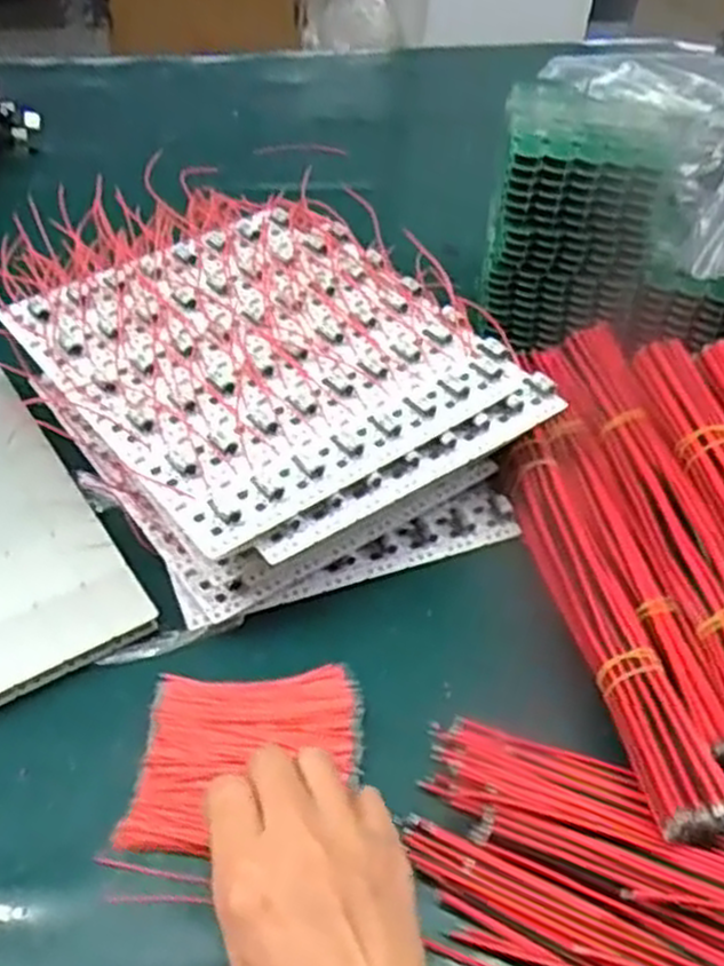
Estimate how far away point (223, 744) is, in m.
0.415
